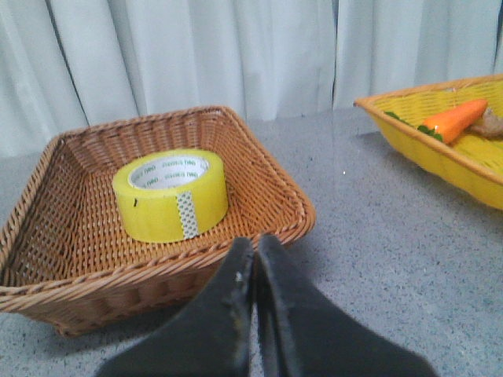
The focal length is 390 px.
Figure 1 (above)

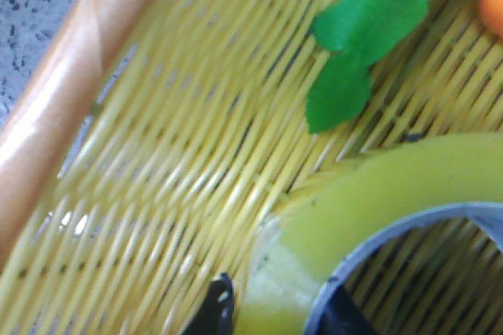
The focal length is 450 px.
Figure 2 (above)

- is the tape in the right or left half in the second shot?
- Right
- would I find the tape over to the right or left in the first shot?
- Left
